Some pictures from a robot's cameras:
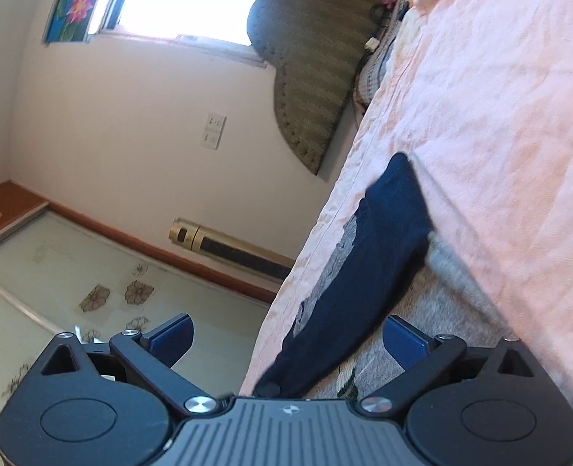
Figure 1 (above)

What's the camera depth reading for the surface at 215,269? 163.1 cm
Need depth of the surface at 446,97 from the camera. 20.0 cm
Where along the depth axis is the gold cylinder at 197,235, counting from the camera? 129.8 cm
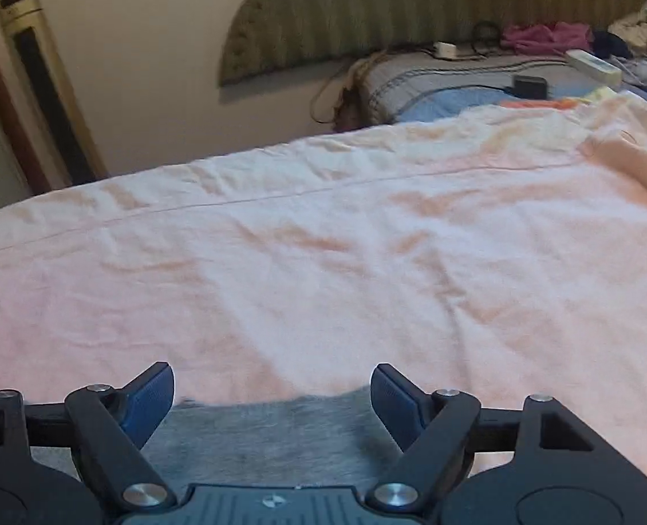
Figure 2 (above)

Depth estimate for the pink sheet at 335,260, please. 29.9 cm
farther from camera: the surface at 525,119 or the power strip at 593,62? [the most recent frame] the power strip at 593,62
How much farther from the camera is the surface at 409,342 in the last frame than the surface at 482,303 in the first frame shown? 12.5 cm
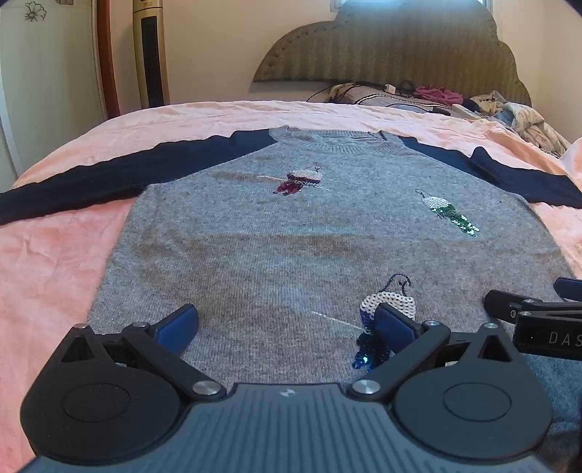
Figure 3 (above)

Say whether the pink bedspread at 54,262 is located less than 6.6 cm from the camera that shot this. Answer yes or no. no
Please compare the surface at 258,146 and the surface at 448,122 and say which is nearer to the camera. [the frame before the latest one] the surface at 448,122
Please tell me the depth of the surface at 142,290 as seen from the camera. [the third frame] 14.8 cm
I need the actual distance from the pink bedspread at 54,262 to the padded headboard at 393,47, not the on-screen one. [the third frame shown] 149.8 cm
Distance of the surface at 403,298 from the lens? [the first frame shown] 17.6 cm
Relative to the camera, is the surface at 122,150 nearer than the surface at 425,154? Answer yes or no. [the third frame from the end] no
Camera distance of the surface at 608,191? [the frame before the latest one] 29.7 cm
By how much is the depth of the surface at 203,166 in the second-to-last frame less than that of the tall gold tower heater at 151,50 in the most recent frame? 25.7 cm
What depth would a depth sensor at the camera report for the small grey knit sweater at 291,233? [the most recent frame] 19.2 cm
